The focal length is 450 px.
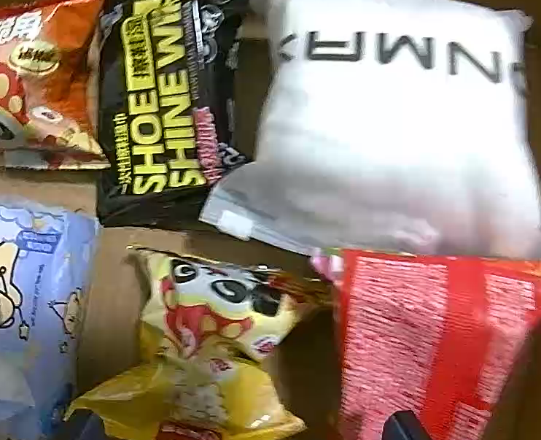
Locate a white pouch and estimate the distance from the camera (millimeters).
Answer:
[399, 117], 115 millimeters

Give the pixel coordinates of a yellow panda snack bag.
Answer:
[209, 351]

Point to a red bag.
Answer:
[435, 351]

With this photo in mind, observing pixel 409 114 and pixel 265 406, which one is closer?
pixel 409 114

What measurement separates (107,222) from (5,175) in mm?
67

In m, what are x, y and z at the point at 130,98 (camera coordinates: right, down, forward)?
(-0.050, -0.047, 0.157)

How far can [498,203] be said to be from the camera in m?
0.110

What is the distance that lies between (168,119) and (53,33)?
0.178 feet

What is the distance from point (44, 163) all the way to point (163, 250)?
6.0 centimetres

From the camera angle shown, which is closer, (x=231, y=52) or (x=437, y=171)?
(x=437, y=171)

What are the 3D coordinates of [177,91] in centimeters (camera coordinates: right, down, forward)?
(-3.2, -4.6, 15.3)

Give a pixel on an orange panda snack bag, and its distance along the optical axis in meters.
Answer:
(27, 81), 0.137 meters

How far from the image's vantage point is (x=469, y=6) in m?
0.121

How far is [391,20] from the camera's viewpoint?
0.121 meters

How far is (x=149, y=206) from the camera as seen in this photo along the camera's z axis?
16.1 cm

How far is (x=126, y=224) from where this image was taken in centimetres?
17.3

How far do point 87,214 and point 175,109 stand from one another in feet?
0.203

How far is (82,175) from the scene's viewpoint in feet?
0.597

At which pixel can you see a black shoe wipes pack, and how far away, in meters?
(173,88), 0.153 meters

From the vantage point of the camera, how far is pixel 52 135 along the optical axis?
5.75 inches

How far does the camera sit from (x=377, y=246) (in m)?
0.122

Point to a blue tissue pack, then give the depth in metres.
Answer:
[12, 307], 0.139 metres
